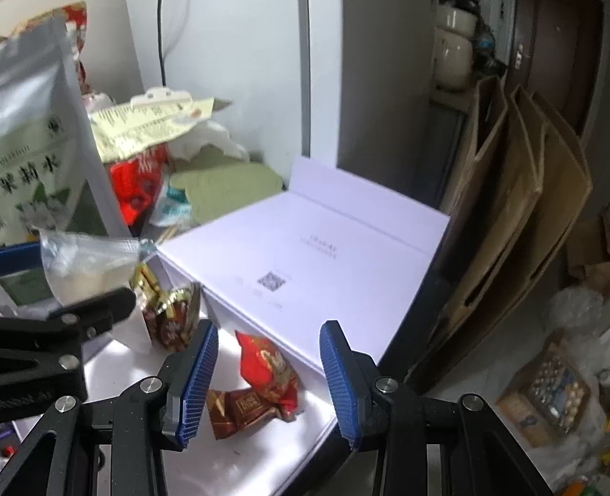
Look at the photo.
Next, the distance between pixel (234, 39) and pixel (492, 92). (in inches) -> 29.4 inches
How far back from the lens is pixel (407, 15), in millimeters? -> 354 millimeters
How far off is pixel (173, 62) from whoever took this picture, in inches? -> 16.8 inches
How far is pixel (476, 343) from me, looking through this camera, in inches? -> 21.2 inches
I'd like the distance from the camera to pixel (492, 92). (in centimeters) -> 66.1 centimeters
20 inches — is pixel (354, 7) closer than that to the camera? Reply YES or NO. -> YES
